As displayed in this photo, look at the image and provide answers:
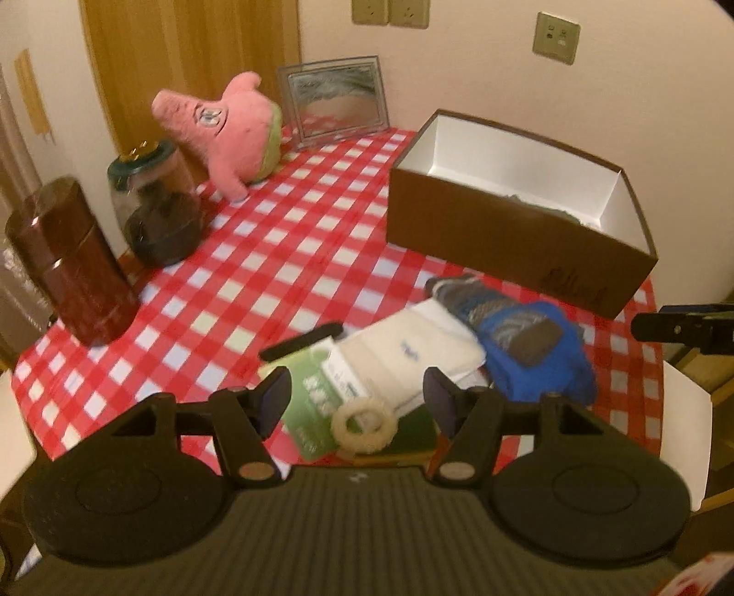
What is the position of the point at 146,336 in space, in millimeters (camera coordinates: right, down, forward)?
(-255, 55, 355)

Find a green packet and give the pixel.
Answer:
(308,404)

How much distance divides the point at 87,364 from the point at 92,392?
0.146 ft

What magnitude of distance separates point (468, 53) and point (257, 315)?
61.5 centimetres

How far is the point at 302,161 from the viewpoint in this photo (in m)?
0.609

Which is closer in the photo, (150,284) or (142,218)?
(142,218)

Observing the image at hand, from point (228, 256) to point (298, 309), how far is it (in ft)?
0.465

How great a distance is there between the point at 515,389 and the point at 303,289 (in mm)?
260

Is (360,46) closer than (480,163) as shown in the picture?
No

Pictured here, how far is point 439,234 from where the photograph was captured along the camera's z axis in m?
0.405

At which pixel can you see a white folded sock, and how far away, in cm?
(413,353), 29.5 cm

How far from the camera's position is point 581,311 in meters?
0.373

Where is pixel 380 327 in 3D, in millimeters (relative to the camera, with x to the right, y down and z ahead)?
(22, 34, 315)

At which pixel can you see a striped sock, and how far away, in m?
(477, 307), 0.318 m

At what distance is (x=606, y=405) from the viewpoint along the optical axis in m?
0.290

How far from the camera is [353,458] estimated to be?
268 mm

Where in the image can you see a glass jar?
[156, 206]

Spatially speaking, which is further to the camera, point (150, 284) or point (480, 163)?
point (480, 163)

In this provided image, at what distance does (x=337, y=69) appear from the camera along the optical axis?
0.575 meters

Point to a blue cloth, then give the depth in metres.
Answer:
[541,367], 0.280 metres

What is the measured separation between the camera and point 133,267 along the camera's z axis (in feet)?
1.421

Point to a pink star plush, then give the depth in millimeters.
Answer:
(230, 133), 459 millimeters

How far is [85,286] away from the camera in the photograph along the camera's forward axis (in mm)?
292
